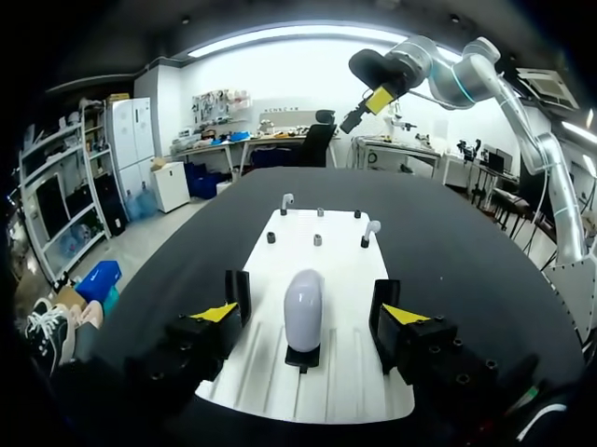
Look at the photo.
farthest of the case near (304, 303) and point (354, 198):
point (354, 198)
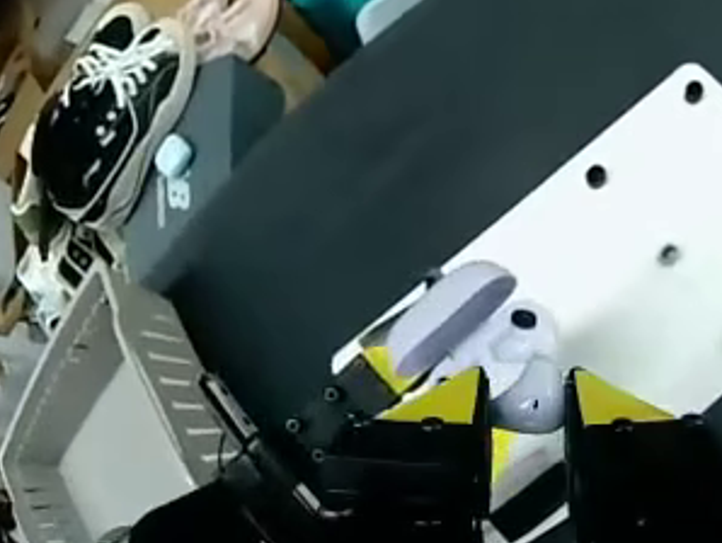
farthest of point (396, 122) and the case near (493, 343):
point (396, 122)
